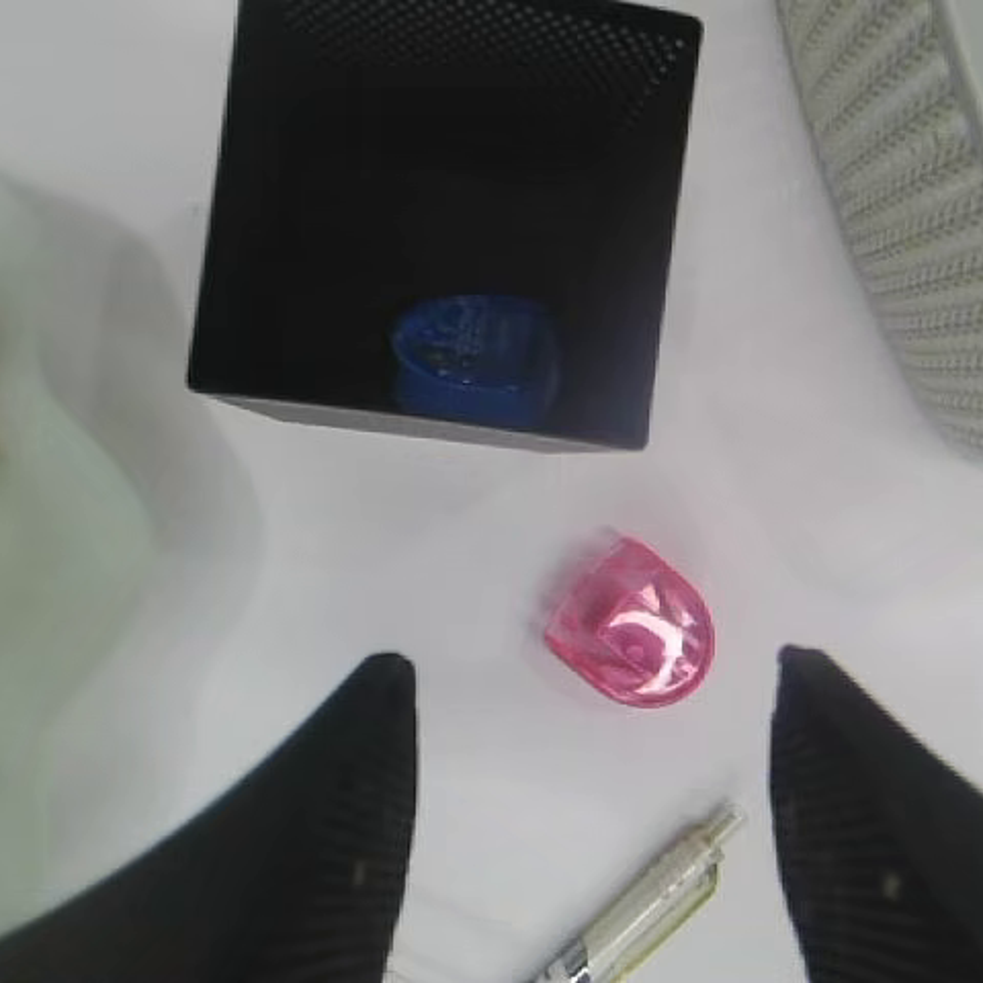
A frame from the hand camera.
[request] how much to nudge the hand left or right for the pen holder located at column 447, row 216
I need it in mm.
[reply] 37 mm left
[request] Advance the TCP 300 mm along its approach direction: would it remain short of the pink pencil sharpener?
[reply] nope
[request] What lateral offset do the fingertips have to make up to be aligned with the pink pencil sharpener? I need it in mm.
[reply] 10 mm right
[request] How far off is the pen holder from whoever took this picture? I need it in mm.
[reply] 254 mm
[request] wrist camera: gripper needs up or down to point at the pen holder?
[reply] up
